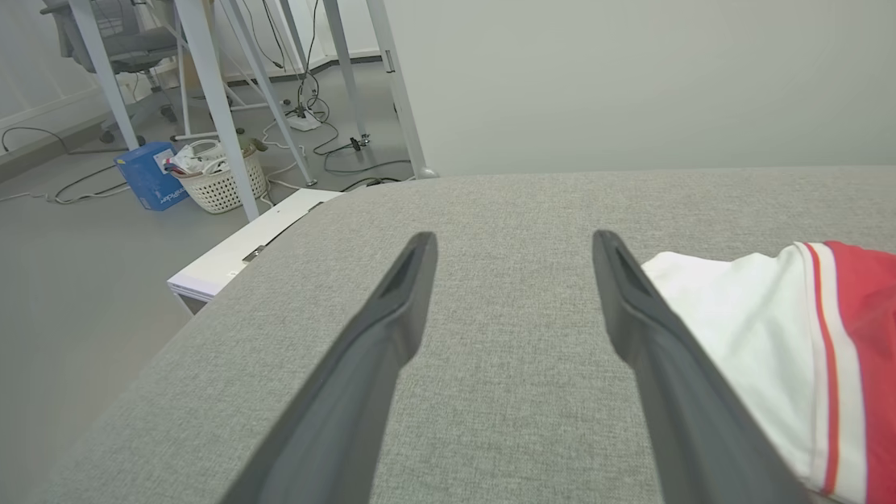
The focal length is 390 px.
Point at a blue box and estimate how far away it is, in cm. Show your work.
Pixel: (156, 189)
Edge pixels: (140, 147), (169, 205)
Size in the image = sqrt((169 - 140)^2 + (205 - 147)^2) = 65 px
Real size: about 20.6 cm
Depth = focal length * real size / size in the image = 390 * 20.6 / 65 = 123.6 cm
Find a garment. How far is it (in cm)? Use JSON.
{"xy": [855, 336], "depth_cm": 17.9}
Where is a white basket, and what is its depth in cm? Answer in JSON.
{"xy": [210, 189], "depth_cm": 118.1}
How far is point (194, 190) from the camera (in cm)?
118.3
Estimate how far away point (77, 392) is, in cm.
71.0
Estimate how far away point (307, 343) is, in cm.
25.8
